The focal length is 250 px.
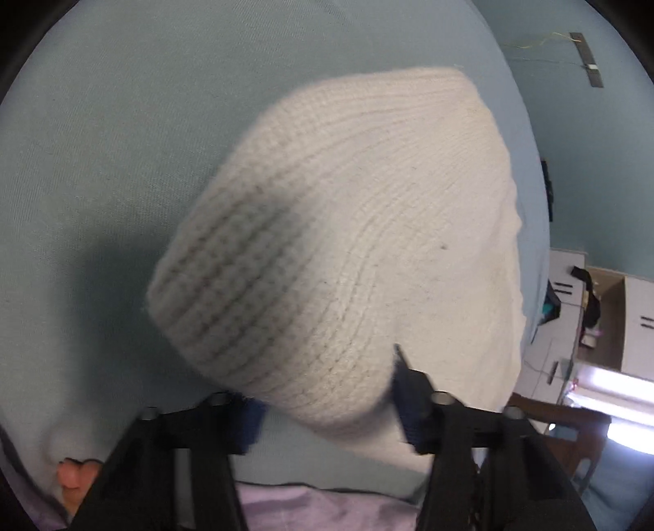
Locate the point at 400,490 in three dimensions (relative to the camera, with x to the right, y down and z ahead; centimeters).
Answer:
(9.1, 27.7, 24.0)

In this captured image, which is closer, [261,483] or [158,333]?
[158,333]

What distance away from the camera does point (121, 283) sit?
6.3 cm

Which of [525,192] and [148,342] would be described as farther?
[525,192]

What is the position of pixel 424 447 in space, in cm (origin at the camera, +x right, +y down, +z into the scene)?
(2.7, 4.8, 5.8)

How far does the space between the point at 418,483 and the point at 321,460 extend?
0.880 ft

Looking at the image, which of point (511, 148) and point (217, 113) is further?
point (511, 148)

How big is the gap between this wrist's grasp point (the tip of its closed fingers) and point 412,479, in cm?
28.3

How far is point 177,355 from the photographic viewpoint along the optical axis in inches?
3.09

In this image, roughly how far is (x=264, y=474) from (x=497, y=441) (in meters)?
0.12

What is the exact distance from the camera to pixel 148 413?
5.6 cm

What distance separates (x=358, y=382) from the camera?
0.08 m

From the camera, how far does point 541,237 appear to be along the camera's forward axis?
40.2cm

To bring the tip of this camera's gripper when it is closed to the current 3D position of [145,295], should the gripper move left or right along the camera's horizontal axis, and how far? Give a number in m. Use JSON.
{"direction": "left", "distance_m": 0.063}

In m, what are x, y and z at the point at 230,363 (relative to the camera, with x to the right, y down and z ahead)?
(-0.031, 0.025, 0.070)

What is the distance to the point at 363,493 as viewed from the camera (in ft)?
0.59

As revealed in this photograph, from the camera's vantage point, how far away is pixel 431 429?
0.06 metres

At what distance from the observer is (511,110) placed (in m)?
0.23

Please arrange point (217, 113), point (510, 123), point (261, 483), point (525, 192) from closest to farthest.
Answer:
1. point (217, 113)
2. point (261, 483)
3. point (510, 123)
4. point (525, 192)

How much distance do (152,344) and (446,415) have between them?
0.10 meters

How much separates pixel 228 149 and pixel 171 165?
0.02 m

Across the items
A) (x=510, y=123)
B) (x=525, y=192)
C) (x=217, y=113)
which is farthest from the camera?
(x=525, y=192)

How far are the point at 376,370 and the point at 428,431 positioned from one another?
0.098 ft

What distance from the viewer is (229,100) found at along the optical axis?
0.06 metres

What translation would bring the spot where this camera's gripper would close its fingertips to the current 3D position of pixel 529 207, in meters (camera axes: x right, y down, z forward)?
(0.318, -0.154, 0.168)

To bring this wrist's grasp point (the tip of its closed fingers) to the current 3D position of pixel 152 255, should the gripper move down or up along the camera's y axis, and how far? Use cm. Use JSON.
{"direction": "up", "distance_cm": 4.4}
